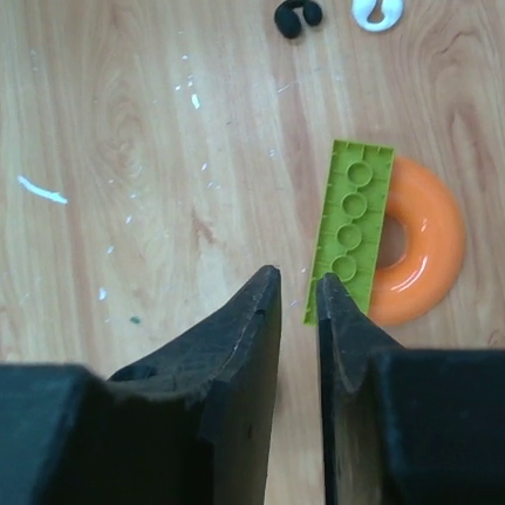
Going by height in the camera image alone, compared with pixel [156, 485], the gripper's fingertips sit higher.
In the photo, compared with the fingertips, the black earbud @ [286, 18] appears higher.
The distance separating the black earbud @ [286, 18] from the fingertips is 18 cm.
